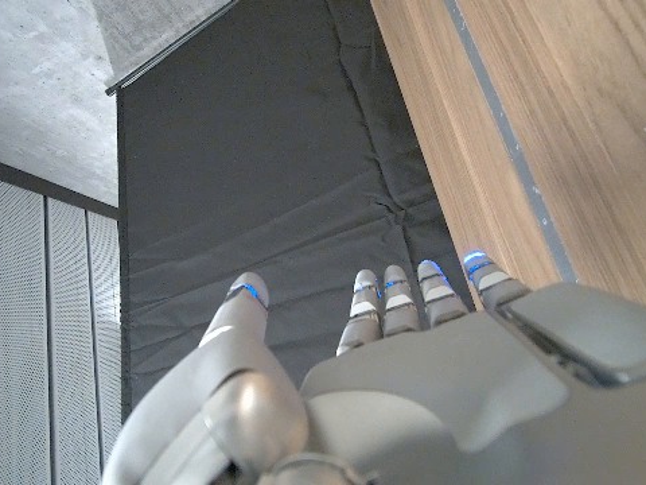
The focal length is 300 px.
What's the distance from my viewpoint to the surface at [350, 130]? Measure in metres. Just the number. 0.695
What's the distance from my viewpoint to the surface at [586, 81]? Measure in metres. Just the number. 0.161
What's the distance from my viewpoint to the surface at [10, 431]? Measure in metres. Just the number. 1.077
